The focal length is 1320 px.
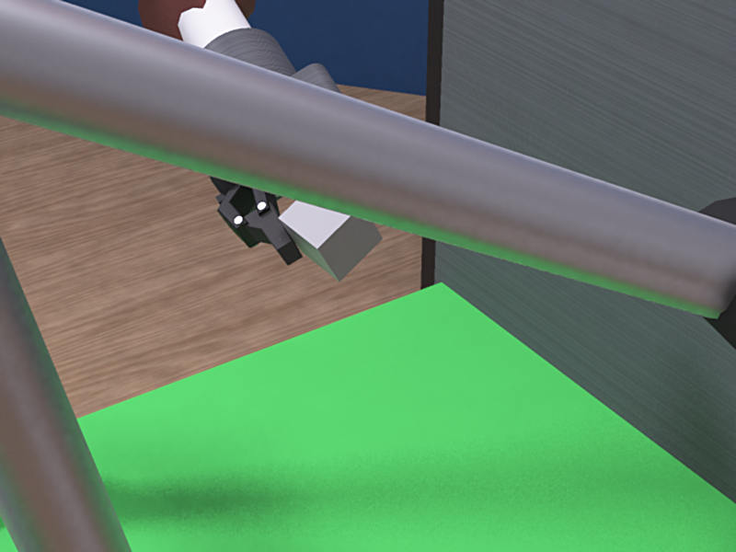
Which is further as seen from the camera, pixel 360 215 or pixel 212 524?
pixel 212 524

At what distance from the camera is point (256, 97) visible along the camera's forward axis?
0.52m

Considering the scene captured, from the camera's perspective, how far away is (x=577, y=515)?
1049 mm

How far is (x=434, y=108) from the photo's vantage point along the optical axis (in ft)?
8.06

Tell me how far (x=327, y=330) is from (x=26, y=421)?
27.90 inches

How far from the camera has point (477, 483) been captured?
1081 millimetres

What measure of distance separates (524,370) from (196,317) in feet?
5.18

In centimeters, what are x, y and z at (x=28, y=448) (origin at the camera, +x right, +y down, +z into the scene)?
(-14.6, 7.4, 57.0)

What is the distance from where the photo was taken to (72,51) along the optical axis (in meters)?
0.49

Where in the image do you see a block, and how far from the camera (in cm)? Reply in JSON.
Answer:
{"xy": [330, 236], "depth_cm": 69.1}

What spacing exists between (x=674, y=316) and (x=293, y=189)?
582mm

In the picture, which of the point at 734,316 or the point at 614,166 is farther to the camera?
the point at 614,166

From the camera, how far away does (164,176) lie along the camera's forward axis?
3.23 metres

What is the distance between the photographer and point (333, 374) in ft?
3.96

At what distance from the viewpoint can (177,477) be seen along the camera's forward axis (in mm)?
1086

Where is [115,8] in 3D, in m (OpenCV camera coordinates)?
(-0.720, -0.762, 3.775)

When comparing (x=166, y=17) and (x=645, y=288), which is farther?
(x=166, y=17)

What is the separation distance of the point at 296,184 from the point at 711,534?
620 mm
